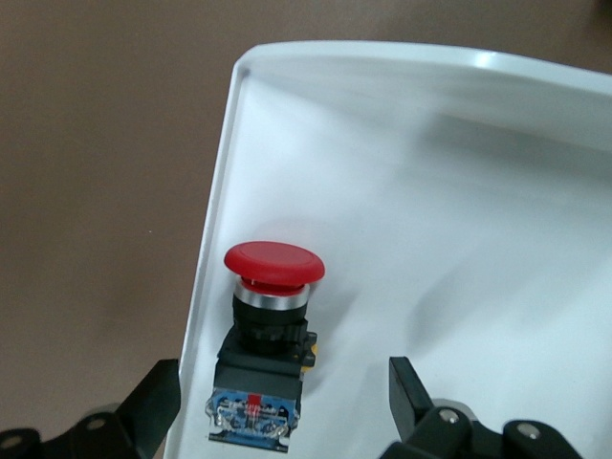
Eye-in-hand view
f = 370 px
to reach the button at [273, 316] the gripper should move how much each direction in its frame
Left 0.002m, up 0.031m, back 0.023m.

